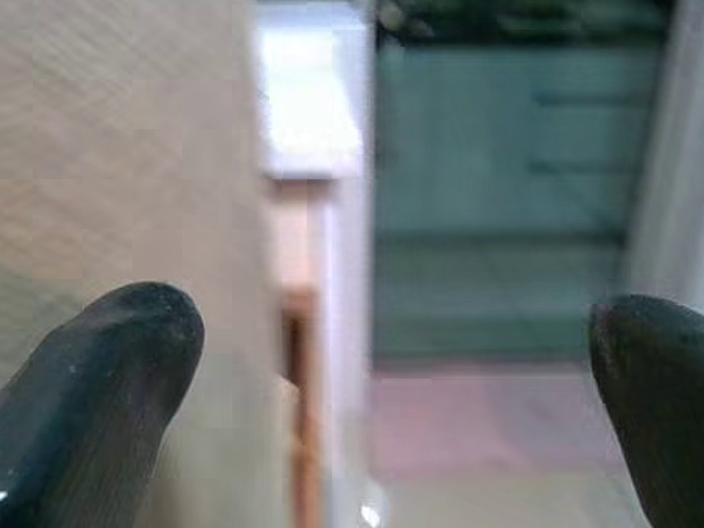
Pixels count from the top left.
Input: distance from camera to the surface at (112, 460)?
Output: 2.7 inches
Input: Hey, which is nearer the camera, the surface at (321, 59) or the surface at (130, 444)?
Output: The surface at (130, 444)
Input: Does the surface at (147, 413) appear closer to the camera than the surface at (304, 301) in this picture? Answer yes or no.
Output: Yes
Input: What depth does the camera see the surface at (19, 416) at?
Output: 2.5 inches
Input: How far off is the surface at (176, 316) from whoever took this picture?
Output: 3.6 inches
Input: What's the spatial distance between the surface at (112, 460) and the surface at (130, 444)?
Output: 0.2 inches
